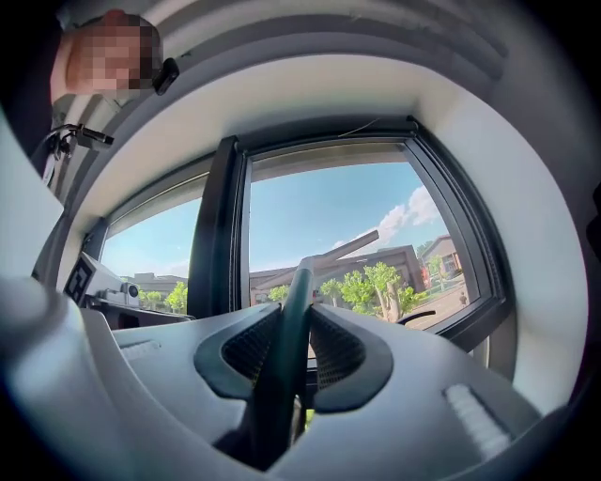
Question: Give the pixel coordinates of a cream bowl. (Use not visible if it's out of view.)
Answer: not visible

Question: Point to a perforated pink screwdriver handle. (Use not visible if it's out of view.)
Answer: not visible

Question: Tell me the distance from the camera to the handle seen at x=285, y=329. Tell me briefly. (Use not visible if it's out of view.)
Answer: It's roughly 8.8 cm from the lens.

